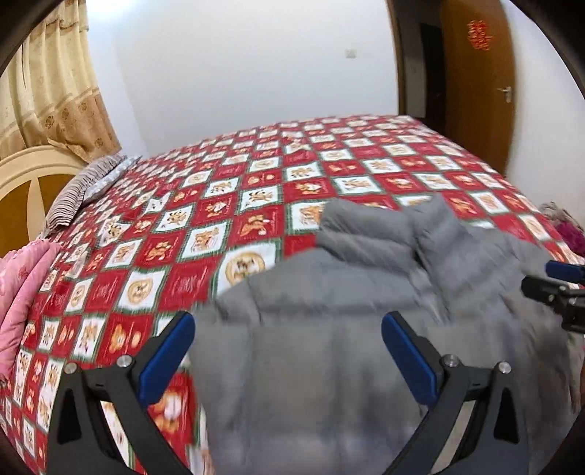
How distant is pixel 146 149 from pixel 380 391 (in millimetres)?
2435

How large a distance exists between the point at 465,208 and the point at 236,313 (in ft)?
1.40

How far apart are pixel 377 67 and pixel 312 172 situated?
1.85m

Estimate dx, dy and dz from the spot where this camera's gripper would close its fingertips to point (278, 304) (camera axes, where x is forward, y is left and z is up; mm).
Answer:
(67, 6, -14)

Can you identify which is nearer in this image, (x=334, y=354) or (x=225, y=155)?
(x=334, y=354)

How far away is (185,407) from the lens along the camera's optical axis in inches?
6.83

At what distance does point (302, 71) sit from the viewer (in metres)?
1.43

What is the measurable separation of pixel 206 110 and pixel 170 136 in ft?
1.44

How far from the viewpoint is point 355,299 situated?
201 mm

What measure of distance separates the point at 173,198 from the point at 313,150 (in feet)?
1.33

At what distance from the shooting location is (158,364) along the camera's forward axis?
0.07m

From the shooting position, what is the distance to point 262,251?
311mm

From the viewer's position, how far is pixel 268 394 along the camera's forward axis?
0.452ft

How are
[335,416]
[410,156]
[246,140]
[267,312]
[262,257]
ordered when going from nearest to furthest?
[335,416], [267,312], [262,257], [410,156], [246,140]

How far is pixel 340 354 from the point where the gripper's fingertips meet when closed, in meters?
0.07

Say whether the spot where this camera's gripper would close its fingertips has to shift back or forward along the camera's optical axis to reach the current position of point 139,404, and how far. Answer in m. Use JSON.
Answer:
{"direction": "back", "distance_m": 0.088}

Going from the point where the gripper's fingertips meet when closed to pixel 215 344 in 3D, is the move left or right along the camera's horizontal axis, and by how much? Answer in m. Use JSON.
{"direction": "left", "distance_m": 0.060}

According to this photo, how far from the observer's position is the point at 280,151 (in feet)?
2.07

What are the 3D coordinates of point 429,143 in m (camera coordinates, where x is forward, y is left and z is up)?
(0.556, -0.464, 0.345)

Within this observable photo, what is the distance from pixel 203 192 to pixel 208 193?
0.03 m

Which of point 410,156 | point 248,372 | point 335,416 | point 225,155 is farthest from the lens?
point 225,155

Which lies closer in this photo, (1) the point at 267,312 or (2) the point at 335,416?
(2) the point at 335,416

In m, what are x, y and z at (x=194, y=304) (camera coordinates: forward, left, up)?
(0.268, 0.118, -0.071)

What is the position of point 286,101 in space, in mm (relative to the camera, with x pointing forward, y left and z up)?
(1617, -6, 1266)

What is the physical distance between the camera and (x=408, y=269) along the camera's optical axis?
22.2 cm

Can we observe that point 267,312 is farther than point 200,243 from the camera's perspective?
No

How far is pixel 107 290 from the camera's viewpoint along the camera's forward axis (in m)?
0.31
